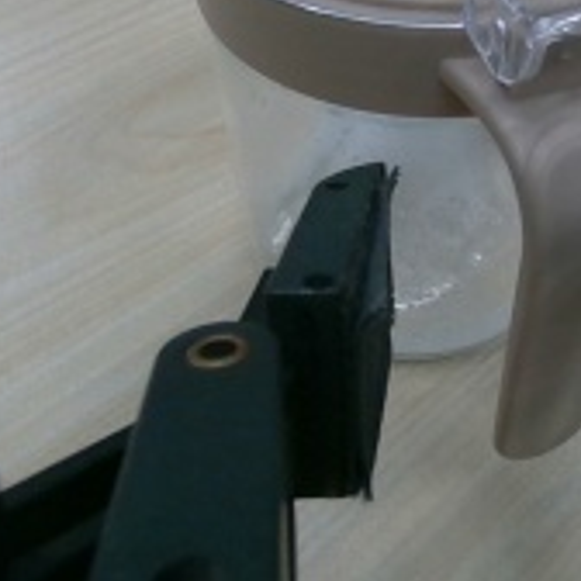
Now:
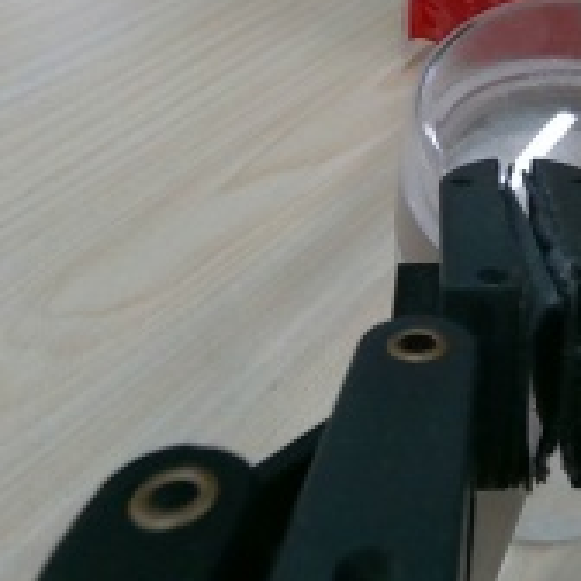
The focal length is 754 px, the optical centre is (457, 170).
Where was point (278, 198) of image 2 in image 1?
hidden
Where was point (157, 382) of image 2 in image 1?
[233, 214]
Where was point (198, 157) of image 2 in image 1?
out of view
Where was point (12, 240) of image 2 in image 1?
[104, 54]
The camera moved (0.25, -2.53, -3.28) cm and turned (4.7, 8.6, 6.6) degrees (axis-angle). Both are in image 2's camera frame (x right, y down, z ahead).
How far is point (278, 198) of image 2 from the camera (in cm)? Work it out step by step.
In image 1: hidden, so can't triangulate
Estimated depth: about 26.8 cm
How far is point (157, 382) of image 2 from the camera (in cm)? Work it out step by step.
In image 1: (233, 214)
Lens distortion: small
Without the rotation = (233, 214) rotated by (-4.7, -8.6, -6.6) degrees = (111, 315)
Disparity in y = 315 - 382 = -67 px
Pixels from centre = 315 - 170 = 145 px
Depth = (focal length * move down - pixels from centre * move ahead) / disparity = (754 * (-2.53) - 145 * (-3.28)) / (-67) = (-1907.62 - (-475.6)) / (-67) = -1432.02 / (-67) = 21.4 cm
